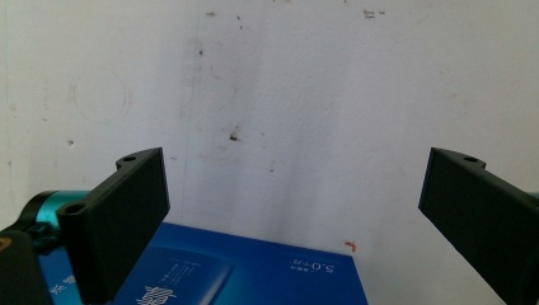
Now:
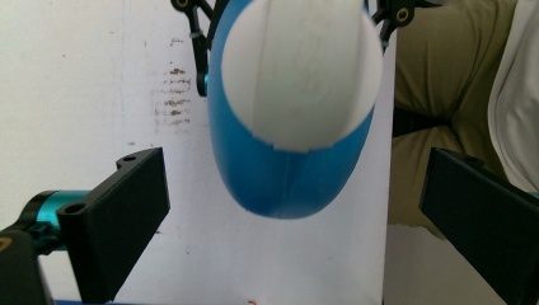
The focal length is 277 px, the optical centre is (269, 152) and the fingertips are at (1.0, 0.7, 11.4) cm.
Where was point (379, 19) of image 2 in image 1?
out of view
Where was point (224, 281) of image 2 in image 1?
[317, 213]
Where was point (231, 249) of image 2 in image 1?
[332, 171]
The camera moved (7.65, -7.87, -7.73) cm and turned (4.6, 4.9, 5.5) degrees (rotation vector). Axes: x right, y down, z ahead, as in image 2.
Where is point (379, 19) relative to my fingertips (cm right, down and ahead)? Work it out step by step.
In image 1: out of view, so can't triangulate
Depth ≈ 13.0 cm
Right of the camera = (x − centre x) × depth / focal length = (379 − 269) × 13.0 / 277 = 5.2 cm
Down from the camera = (y − centre y) × depth / focal length = (19 − 152) × 13.0 / 277 = -6.2 cm
From the fingertips = (right, down, depth) − fingertips = (5.2, -6.2, 13.0) − (1.0, 0.7, 11.4) = (4.2, -6.9, 1.6) cm
Is that point where the fingertips would close? no
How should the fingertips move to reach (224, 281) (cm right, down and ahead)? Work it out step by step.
In image 1: (317, 213)
Lens distortion: small
Corrected for the turn = (317, 213) rotated by (-4.6, -4.9, -5.5) degrees = (300, 232)
Disparity in x = 300 − 224 = 76 px
Pixels from centre = 300 − 269 = 31 px
Depth = (focal length × move right − pixels from centre × move ahead) / disparity = (277 × 7.65 − 31 × (-7.73)) / 76 = (2119.05 − (-239.63)) / 76 = 2358.68 / 76 = 31.0 cm
Right of the camera = (x − centre x) × depth / focal length = (224 − 269) × 31.0 / 277 = -5.0 cm
Down from the camera = (y − centre y) × depth / focal length = (281 − 152) × 31.0 / 277 = 14.4 cm
From the fingertips = (right, down, depth) − fingertips = (-5.0, 14.4, 31.0) − (1.0, 0.7, 11.4) = (-6.0, 13.7, 19.6) cm
Is that point where the fingertips would close? no
